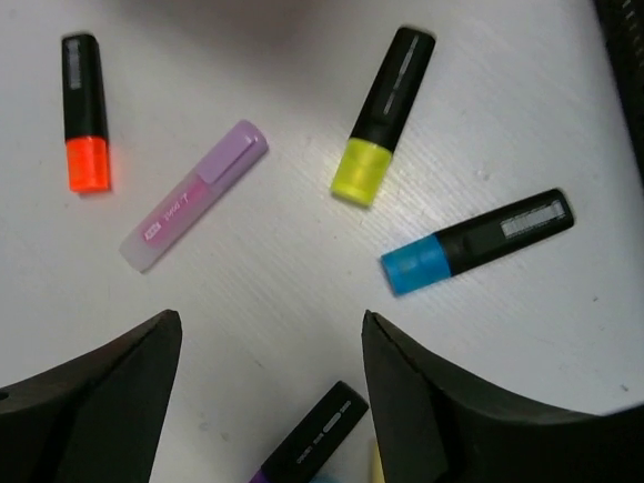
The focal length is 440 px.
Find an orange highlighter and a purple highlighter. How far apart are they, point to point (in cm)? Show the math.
Orange highlighter: pixel (84, 106), depth: about 28.2 cm
Purple highlighter: pixel (290, 469), depth: about 25.8 cm
Offset across the image: about 26.3 cm
Depth offset = 28.2 - 25.8 = 2.4 cm
Straight-line distance = sqrt(offset across the image^2 + depth offset^2) = sqrt(26.3^2 + 2.4^2) = 26.4 cm
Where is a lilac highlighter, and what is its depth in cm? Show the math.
Pixel: (242, 147)
Opposite edges: (127, 262), (259, 130)
Span in the image = sqrt((259 - 127)^2 + (262 - 130)^2) = 187 px
Actual span: about 12.0 cm
Distance from the camera = focal length * actual span / span in the image = 440 * 12.0 / 187 = 28.2 cm
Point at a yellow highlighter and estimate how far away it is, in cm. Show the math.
Pixel: (375, 133)
Opposite edges: (350, 200), (416, 30)
Span in the image = sqrt((416 - 350)^2 + (200 - 30)^2) = 182 px
Actual span: about 10.5 cm
Distance from the camera = focal length * actual span / span in the image = 440 * 10.5 / 182 = 25.4 cm
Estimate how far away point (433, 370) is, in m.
0.095
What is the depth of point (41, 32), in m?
0.304
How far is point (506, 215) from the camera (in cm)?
24.0
